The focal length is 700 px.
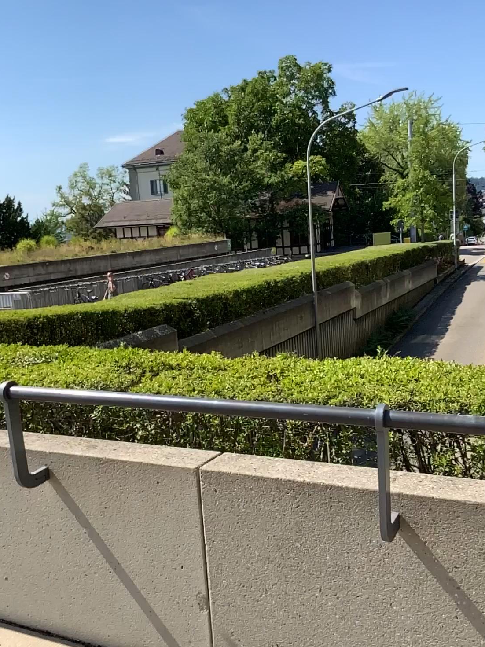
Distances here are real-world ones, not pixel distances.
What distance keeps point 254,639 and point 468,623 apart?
74cm

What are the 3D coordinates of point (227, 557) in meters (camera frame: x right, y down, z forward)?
(-0.05, 0.79, 2.34)

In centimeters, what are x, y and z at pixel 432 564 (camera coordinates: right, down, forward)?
(55, 70, 202)

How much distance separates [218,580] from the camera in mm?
2377

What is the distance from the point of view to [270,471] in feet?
7.36

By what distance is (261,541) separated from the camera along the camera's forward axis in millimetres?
2273

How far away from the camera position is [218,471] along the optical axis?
91.8 inches

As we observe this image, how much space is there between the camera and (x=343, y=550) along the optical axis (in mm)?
2148

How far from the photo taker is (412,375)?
3282 mm

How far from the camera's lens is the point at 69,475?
8.58 feet

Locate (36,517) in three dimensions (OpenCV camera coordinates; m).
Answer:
(-0.81, 0.76, 2.73)

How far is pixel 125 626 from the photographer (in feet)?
8.58

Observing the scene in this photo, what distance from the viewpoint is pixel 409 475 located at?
206 cm
